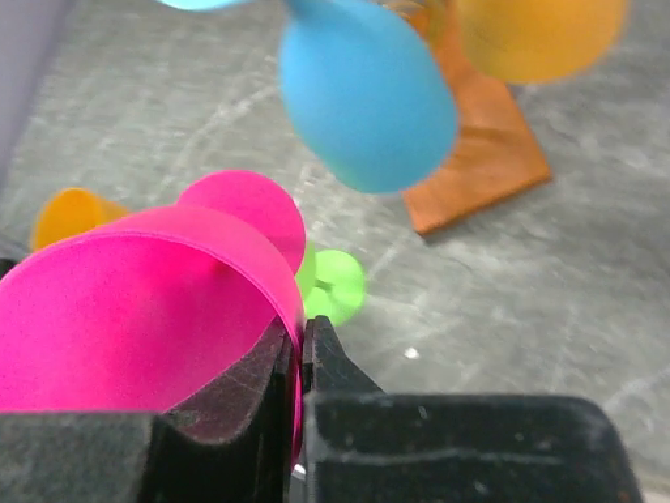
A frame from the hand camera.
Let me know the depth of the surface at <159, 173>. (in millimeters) 627 mm
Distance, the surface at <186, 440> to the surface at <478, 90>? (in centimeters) 47.1 cm
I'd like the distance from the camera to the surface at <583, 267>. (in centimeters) 41.4 cm
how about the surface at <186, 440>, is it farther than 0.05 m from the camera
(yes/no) No
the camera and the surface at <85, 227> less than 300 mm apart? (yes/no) No
